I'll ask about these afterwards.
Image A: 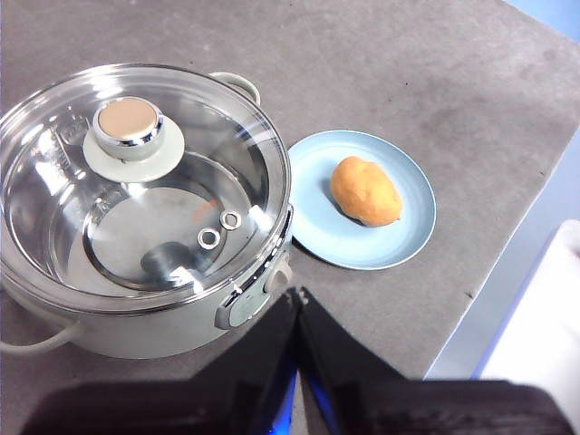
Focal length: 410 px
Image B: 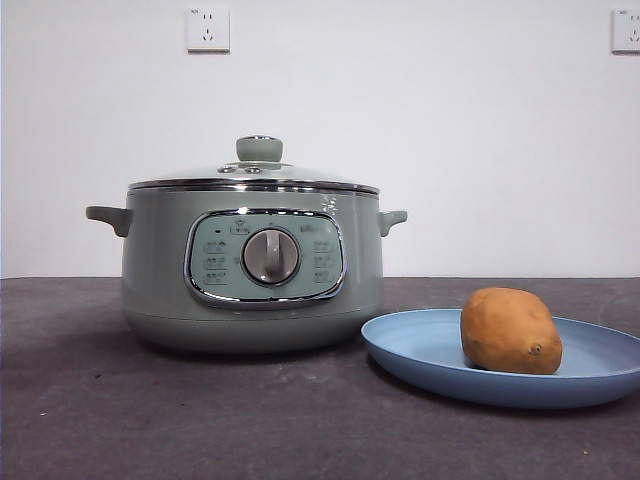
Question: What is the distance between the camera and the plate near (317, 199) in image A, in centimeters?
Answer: The depth is 50.8 centimetres.

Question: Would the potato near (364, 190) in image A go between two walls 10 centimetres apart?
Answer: Yes.

